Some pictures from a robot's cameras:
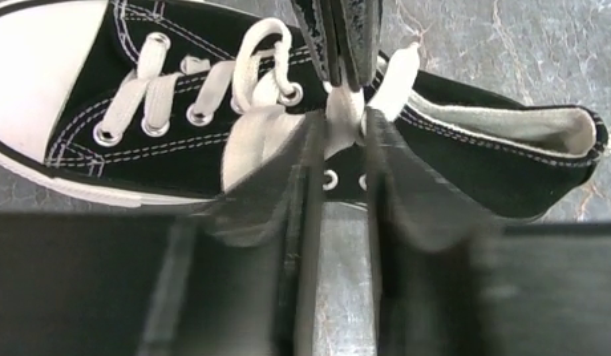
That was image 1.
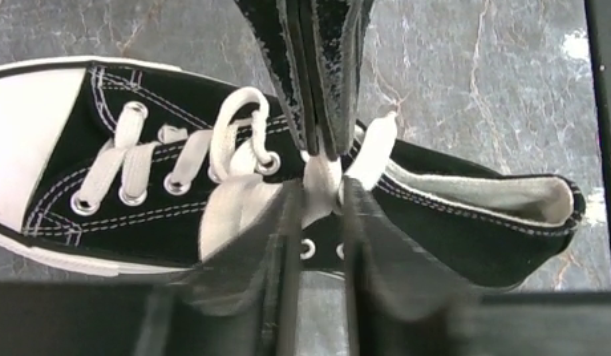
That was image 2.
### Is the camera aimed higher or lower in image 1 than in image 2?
Lower.

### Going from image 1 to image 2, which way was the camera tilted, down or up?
Up.

